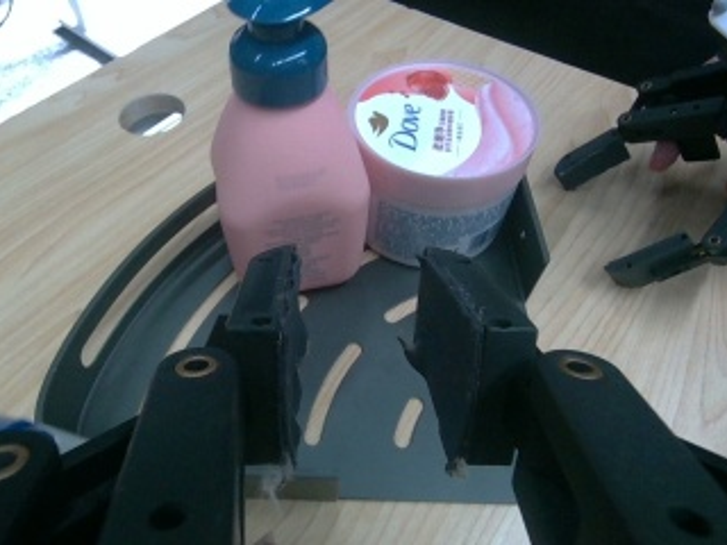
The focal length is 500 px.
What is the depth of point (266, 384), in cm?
7.9
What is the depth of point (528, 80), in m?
0.388
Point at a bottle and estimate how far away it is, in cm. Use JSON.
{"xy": [285, 155], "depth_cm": 19.6}
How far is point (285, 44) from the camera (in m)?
0.176
